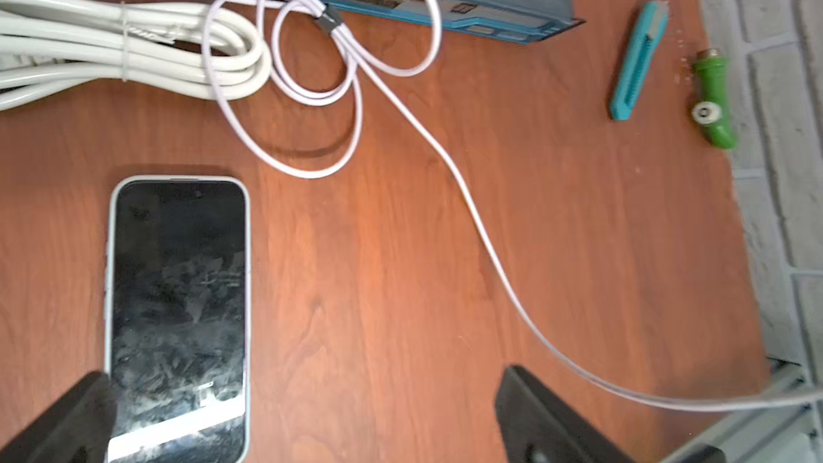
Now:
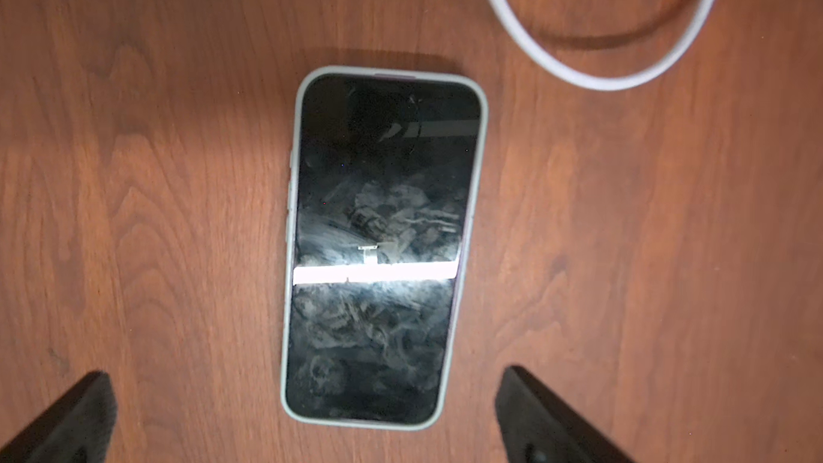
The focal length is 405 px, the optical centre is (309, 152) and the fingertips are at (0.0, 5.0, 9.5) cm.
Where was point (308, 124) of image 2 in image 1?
[121, 219]
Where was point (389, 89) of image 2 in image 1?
[182, 189]
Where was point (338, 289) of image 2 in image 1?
[153, 352]
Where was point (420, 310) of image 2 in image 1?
[221, 356]
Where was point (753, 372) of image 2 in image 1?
[444, 354]
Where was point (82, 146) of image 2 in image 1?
out of view
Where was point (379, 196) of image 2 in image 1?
[180, 267]
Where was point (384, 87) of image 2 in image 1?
[179, 188]
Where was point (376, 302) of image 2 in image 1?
[186, 356]
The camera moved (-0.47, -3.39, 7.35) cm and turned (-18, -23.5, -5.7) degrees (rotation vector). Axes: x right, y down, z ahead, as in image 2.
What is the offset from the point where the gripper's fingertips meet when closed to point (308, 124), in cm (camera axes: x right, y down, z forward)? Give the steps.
In image 1: (121, 219)
Lens distortion: small, but non-square pixels can throw off triangulation
Estimated depth ~ 15.8 cm
Right of the camera = (x - centre x) * depth / focal length = (308 - 309) * 15.8 / 405 = 0.0 cm
Down from the camera = (y - centre y) * depth / focal length = (124 - 152) * 15.8 / 405 = -1.1 cm
Offset = (right, down, depth) - fingertips = (0.0, -1.1, 15.8) - (0.0, 5.0, 9.5) = (0.0, -6.1, 6.3) cm
Is that point where the fingertips would close? no
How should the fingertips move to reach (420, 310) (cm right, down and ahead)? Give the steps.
In image 1: (221, 356)
Lens distortion: small
Corrected for the turn = (221, 356) rotated by (18, 23.5, 5.7) degrees = (379, 211)
Parallax in y = 211 - 310 = -99 px
Pixels from centre = 211 - 152 = 59 px
Depth = (focal length * move down - pixels from centre * move ahead) / parallax = (405 * (-3.39) - 59 * 7.35) / (-99) = (-1372.95 - 433.65) / (-99) = -1806.6 / (-99) = 18.2 cm
Right of the camera ~ 5.0 cm
Down from the camera ~ 6.6 cm
Offset = (right, down, depth) - fingertips = (5.0, 6.6, 18.2) - (0.0, 5.0, 9.5) = (5.0, 1.6, 8.7) cm
Is that point where the fingertips would close? no
